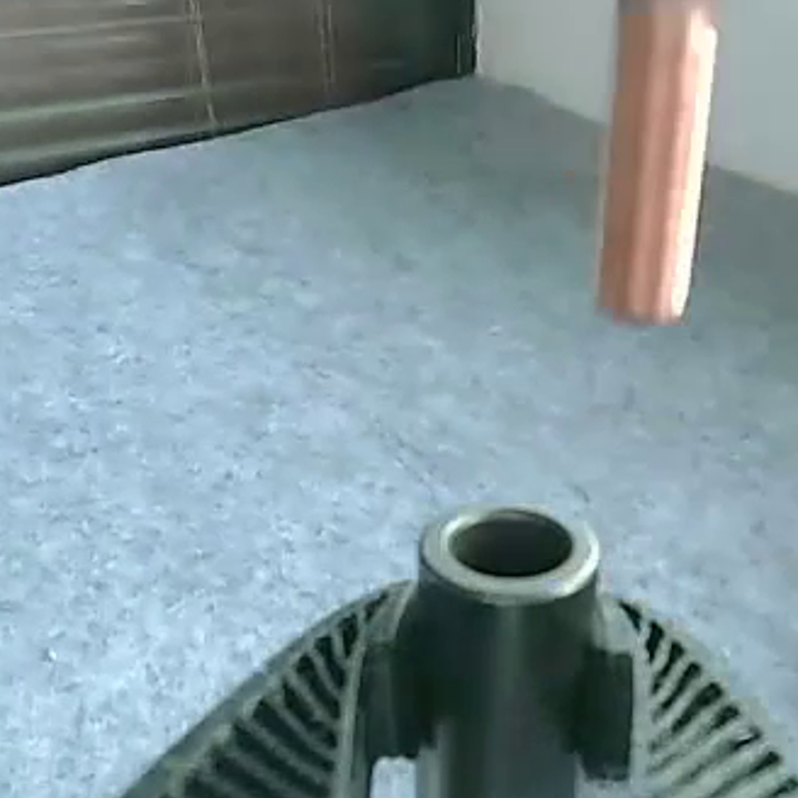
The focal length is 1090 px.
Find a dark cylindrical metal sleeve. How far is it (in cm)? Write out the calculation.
Location: (504, 585)
Edge pixels: (421, 674), (578, 690)
Apparent size = √((578 - 421)² + (690 - 674)²) = 158 px
Real size ≈ 1.6 cm
Distance from the camera = focal length · real size / apparent size = 1090 · 1.6 / 158 = 11.0 cm
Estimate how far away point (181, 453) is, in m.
0.395
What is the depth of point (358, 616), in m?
0.117
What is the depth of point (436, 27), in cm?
79.6
